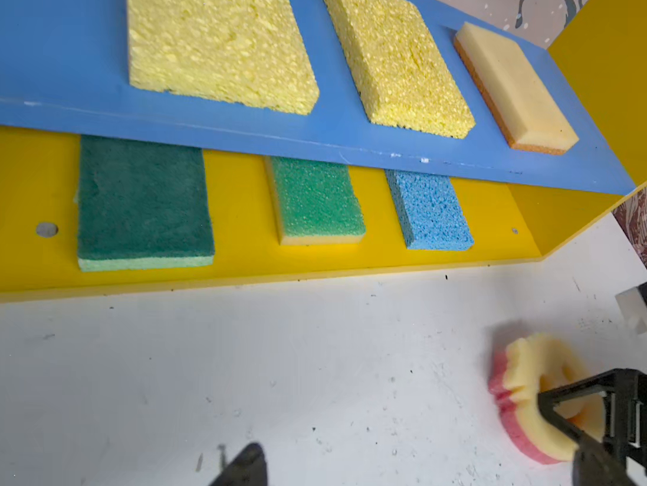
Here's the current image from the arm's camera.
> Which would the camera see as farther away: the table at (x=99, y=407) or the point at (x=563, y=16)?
The point at (x=563, y=16).
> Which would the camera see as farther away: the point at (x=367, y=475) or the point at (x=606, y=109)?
The point at (x=606, y=109).
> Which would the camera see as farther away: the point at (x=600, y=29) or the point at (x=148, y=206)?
The point at (x=600, y=29).
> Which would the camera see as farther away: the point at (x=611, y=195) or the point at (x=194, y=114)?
The point at (x=611, y=195).
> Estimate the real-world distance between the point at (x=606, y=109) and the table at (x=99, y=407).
48.7 cm.
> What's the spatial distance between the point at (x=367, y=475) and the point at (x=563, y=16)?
73.4 cm.
